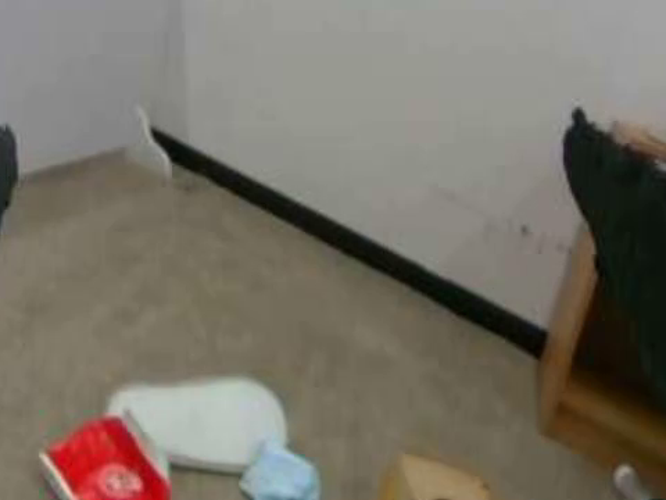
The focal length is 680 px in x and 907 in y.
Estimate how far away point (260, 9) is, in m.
1.729
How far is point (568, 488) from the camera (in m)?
1.106
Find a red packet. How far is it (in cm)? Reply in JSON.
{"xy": [107, 471], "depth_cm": 76.7}
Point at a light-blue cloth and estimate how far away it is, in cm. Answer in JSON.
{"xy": [282, 485], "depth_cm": 85.1}
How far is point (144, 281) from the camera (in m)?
1.247
